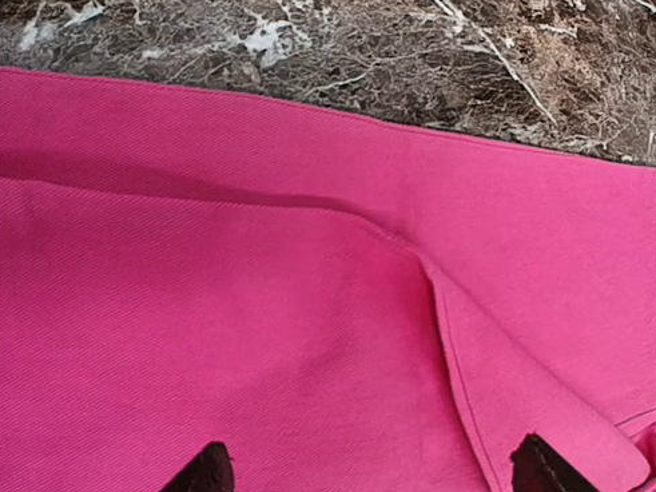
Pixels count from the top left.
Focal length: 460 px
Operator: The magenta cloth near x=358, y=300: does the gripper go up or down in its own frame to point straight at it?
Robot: down
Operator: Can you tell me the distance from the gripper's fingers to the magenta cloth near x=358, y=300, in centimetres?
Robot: 11.5
